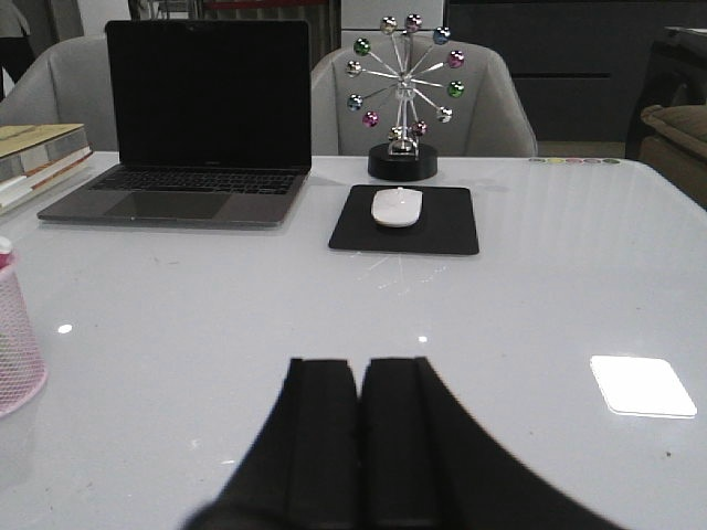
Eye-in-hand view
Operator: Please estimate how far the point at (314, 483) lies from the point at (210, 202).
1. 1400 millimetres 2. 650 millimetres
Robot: 2.
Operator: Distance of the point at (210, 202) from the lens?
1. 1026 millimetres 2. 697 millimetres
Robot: 2.
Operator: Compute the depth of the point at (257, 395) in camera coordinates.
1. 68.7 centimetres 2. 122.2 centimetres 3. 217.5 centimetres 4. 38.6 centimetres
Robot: 4.
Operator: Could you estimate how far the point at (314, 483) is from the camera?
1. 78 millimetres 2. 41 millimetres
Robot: 1.
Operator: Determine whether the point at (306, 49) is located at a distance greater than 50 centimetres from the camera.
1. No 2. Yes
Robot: 2.
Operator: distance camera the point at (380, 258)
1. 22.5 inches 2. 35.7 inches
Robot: 1.
